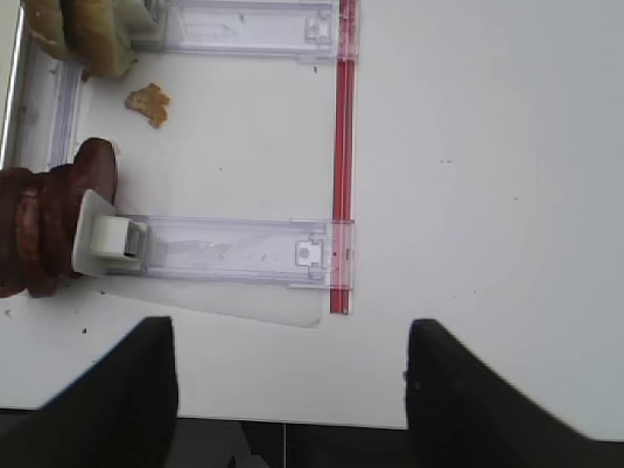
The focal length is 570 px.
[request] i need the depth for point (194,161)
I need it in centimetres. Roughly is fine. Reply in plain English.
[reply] Measured from the camera, point (194,161) is 32 cm away.
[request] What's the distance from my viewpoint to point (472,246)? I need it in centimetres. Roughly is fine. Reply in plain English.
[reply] The camera is separated from point (472,246) by 32 cm.
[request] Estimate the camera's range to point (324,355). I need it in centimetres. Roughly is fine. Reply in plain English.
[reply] Measured from the camera, point (324,355) is 31 cm away.
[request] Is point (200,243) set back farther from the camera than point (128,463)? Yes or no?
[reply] yes
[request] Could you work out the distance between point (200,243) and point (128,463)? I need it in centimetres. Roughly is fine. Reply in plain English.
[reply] The segment joining point (200,243) and point (128,463) has a length of 23 cm.
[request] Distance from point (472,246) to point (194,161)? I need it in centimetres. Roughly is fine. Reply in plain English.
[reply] distance from point (194,161) to point (472,246) is roughly 16 cm
